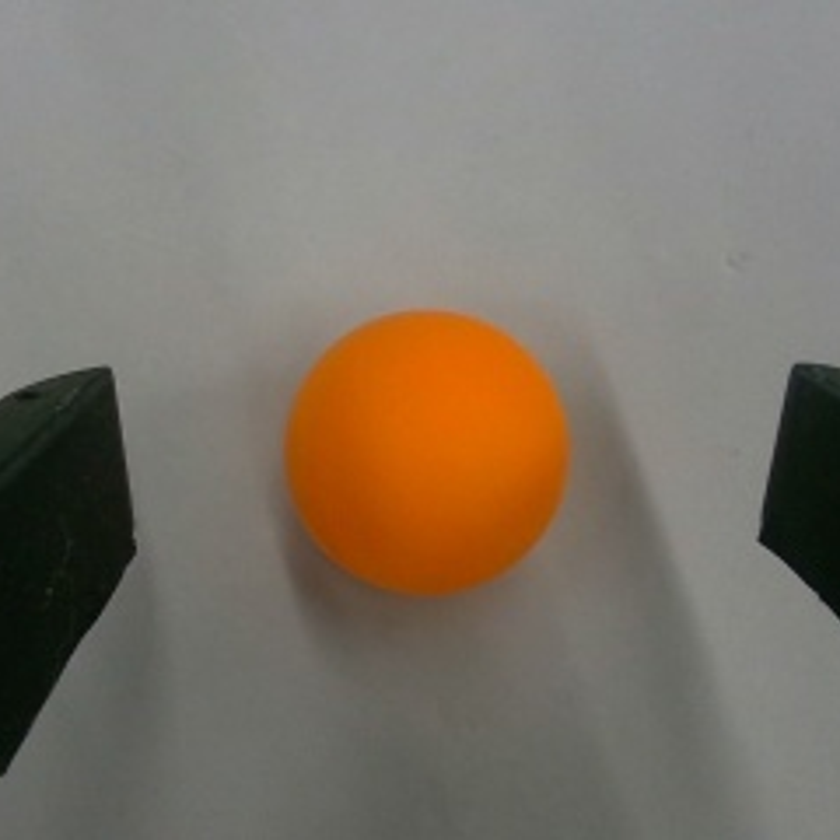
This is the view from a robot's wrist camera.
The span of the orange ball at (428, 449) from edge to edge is thirty-seven millimetres.
